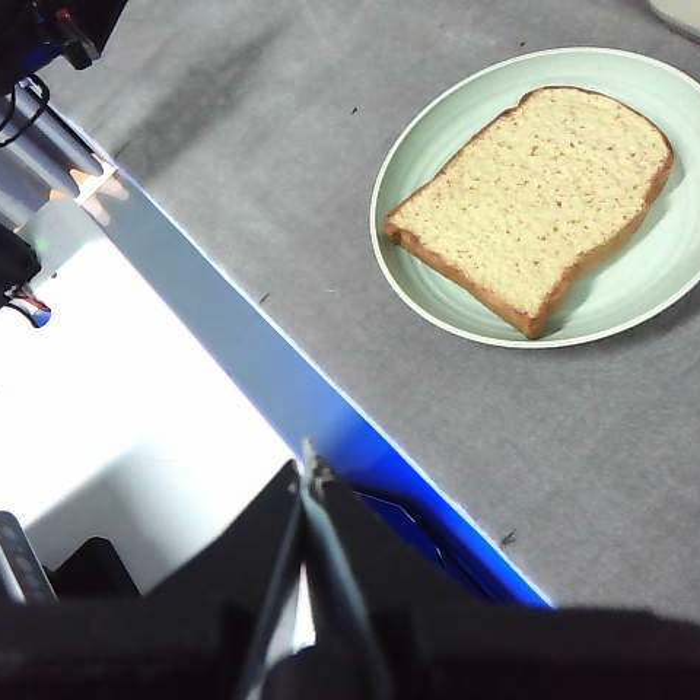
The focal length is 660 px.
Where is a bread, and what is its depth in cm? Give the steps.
Position in the image: (546, 193)
Opposite edges: (457, 282), (620, 104)
Size in the image = √((620 - 457)² + (282 - 104)²) = 241 px
Actual size ≈ 14.0 cm
Depth = focal length × actual size / size in the image = 660 × 14.0 / 241 = 38.3 cm
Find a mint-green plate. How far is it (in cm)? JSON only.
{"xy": [689, 226], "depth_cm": 35.3}
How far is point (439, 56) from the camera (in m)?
0.474
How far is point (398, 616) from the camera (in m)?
0.066
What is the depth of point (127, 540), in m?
0.414
